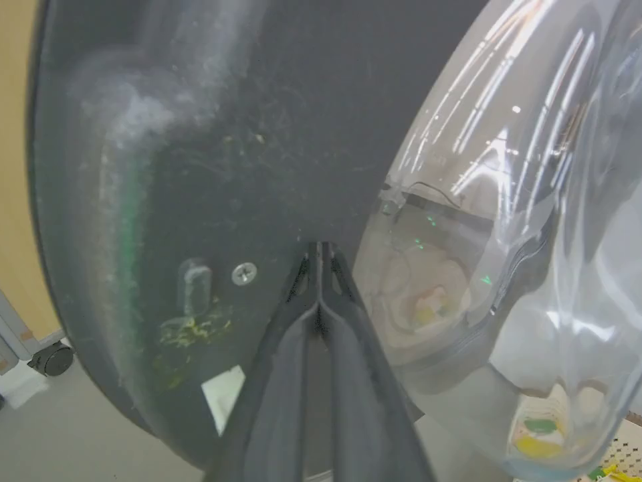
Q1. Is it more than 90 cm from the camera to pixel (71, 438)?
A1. No

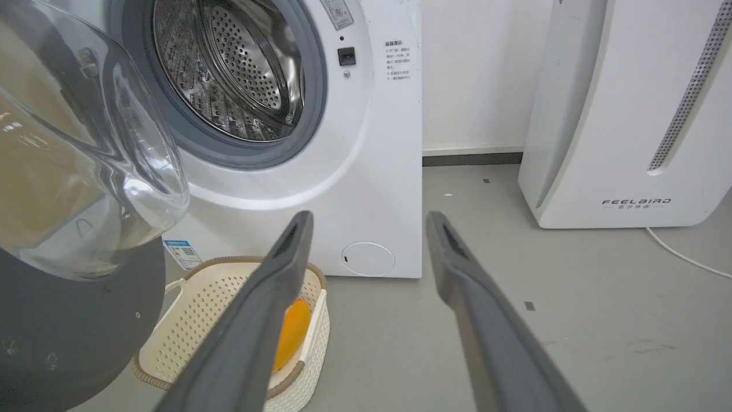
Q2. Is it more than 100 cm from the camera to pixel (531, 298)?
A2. No

